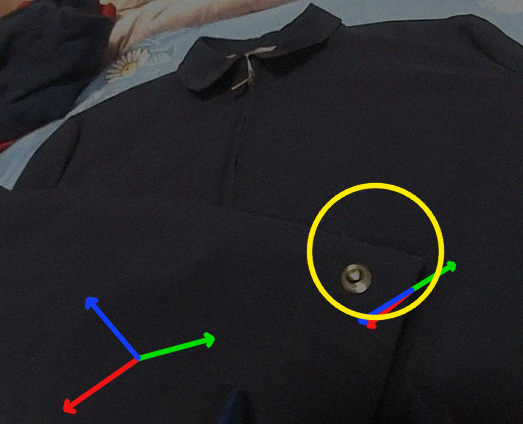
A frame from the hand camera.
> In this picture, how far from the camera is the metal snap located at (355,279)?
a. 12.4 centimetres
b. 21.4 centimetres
a
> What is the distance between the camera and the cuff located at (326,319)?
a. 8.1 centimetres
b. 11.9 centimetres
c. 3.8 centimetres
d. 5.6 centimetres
b
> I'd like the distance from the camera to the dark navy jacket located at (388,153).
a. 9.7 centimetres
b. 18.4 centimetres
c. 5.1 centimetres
b
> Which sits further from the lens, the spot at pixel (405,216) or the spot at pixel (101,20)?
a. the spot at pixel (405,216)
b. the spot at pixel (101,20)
b
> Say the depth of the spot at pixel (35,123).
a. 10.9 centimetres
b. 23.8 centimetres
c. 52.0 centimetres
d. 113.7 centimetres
c
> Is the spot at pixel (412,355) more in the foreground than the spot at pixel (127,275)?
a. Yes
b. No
a
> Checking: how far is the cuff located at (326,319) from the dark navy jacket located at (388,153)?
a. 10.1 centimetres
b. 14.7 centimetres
a
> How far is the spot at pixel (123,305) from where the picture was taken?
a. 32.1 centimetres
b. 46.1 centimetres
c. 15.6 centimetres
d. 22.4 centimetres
c
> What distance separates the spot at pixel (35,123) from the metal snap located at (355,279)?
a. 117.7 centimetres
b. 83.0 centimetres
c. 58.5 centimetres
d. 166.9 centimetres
c
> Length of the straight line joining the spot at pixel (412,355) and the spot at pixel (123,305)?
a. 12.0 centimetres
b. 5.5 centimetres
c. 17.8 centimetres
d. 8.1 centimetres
a
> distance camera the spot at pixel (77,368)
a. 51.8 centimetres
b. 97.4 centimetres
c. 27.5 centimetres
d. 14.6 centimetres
d
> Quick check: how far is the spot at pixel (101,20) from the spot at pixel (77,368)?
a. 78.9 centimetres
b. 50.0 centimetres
b
